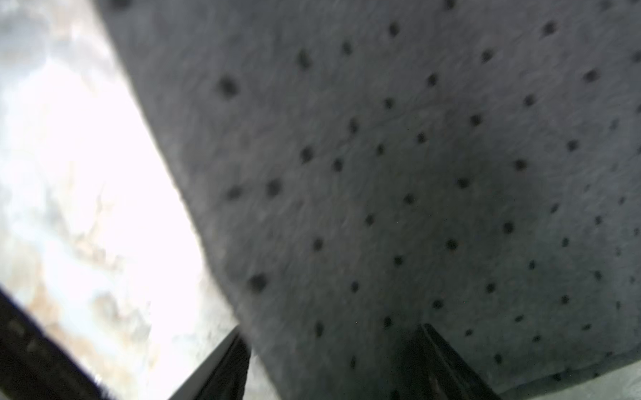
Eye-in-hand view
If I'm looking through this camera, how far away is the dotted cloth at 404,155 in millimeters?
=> 91
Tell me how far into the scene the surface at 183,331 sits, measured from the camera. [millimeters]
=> 93
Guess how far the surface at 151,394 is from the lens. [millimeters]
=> 94
